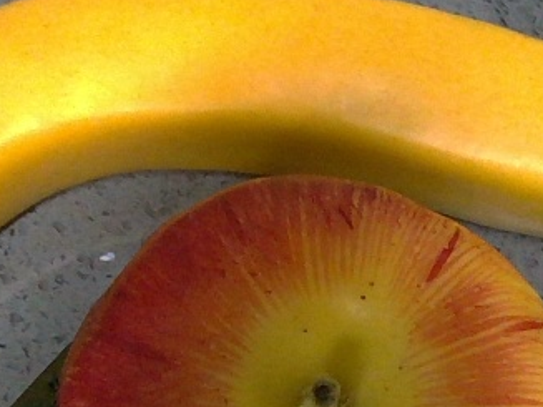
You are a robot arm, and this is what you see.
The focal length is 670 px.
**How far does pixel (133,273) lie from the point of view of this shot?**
7.2 centimeters

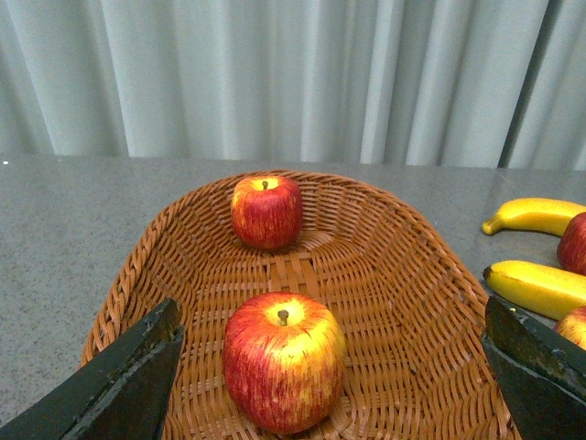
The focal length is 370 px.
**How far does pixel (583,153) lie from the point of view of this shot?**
64.2 centimeters

